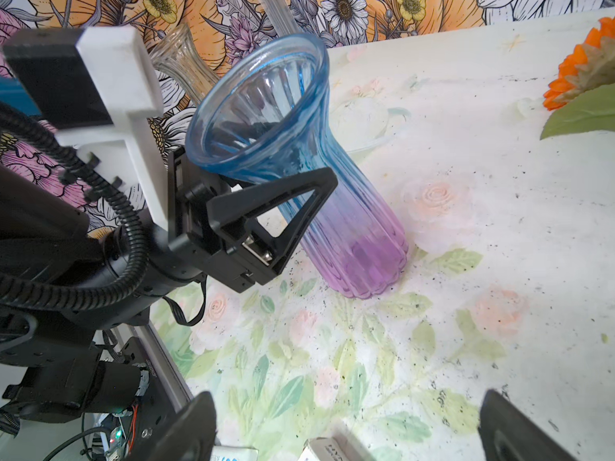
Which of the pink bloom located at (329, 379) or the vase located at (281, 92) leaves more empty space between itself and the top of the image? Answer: the pink bloom
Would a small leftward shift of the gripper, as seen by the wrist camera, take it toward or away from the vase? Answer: toward
